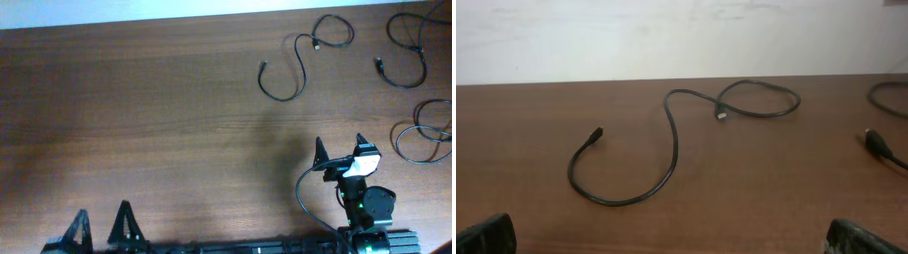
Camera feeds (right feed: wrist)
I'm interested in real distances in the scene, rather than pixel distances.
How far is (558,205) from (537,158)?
10.6 cm

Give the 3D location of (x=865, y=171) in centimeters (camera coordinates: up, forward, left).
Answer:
(-5.2, 37.2, -21.1)

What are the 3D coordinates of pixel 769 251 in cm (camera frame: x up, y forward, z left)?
(-11.1, 28.7, -7.8)

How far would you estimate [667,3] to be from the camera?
0.551 metres

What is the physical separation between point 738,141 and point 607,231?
211 mm

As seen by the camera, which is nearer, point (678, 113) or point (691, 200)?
point (691, 200)

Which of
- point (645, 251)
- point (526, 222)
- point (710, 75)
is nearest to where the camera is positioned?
point (645, 251)

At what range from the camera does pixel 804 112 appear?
49.6 centimetres

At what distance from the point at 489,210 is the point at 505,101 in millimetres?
292

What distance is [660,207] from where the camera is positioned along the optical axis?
1.104ft

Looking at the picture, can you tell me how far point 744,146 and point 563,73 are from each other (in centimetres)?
39.9

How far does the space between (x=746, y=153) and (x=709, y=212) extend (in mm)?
112

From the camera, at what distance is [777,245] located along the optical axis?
0.292 m

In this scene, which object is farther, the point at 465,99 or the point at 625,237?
the point at 465,99

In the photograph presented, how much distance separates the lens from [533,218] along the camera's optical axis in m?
0.328

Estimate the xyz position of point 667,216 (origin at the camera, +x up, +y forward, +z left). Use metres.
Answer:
(-0.091, 0.325, 0.016)

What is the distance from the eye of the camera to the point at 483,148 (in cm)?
44.3

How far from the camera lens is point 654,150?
42.5 centimetres

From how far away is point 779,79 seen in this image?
23.62 inches

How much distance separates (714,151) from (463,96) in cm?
50.7

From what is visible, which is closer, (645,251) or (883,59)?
(645,251)

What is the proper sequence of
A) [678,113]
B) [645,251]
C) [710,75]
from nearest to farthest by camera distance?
[645,251]
[678,113]
[710,75]

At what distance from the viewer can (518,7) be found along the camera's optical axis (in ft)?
1.839
